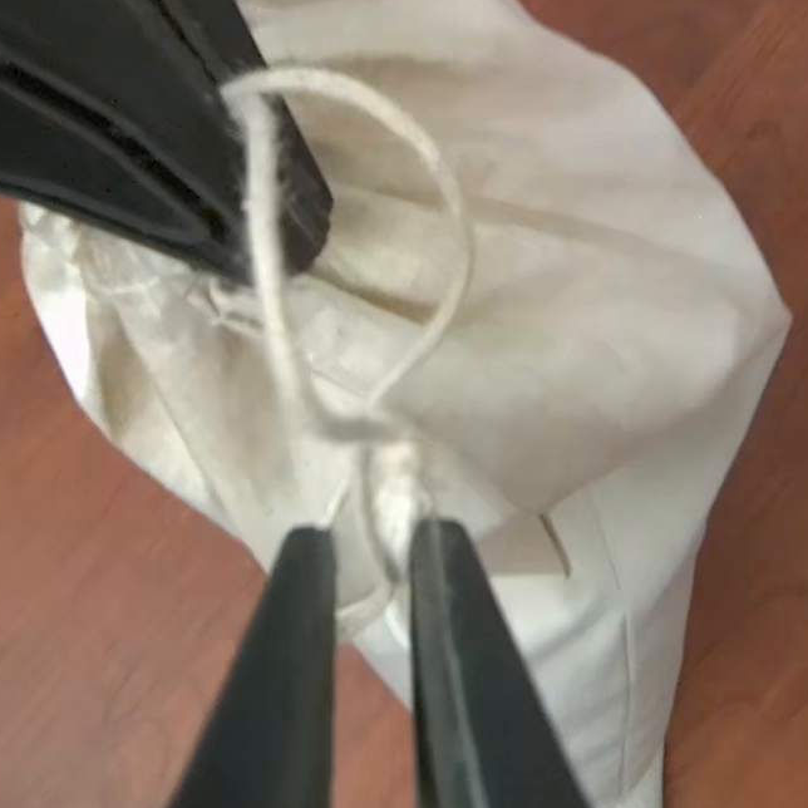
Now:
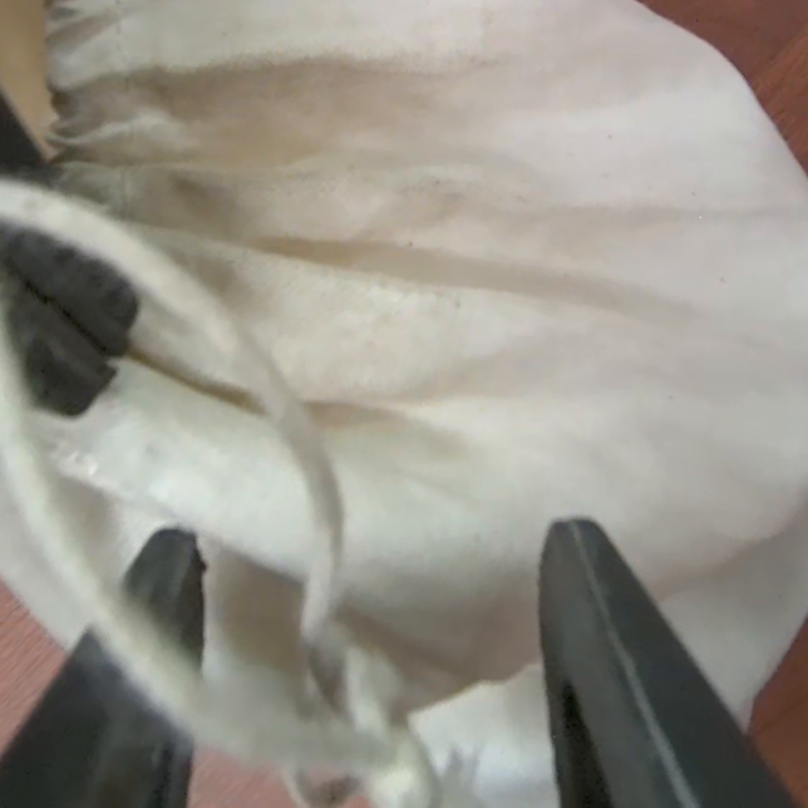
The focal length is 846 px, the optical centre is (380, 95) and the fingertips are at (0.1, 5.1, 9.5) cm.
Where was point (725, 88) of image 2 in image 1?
[647, 102]
